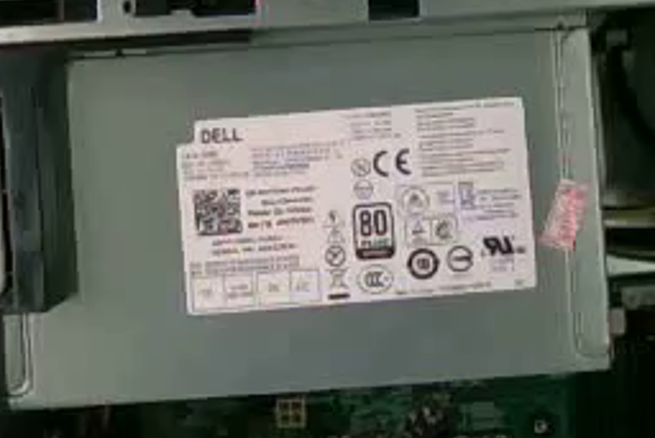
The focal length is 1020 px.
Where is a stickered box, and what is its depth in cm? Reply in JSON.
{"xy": [308, 224], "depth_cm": 22.2}
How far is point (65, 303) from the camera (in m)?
0.220
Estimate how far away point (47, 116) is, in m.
0.218
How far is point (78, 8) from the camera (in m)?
0.213
